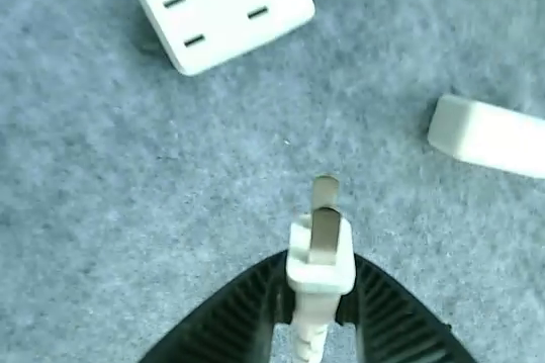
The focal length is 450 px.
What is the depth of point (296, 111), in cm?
16.7
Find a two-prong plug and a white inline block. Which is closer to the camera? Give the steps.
Two-prong plug: pixel (321, 251), depth ≈ 11.2 cm
White inline block: pixel (503, 137), depth ≈ 15.8 cm
Compare the depths: 11.2 < 15.8
Answer: two-prong plug
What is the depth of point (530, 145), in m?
0.162
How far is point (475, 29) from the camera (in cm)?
17.7
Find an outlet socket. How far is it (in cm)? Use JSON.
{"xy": [228, 2], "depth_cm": 13.5}
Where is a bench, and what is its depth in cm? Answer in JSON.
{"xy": [100, 188], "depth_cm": 15.6}
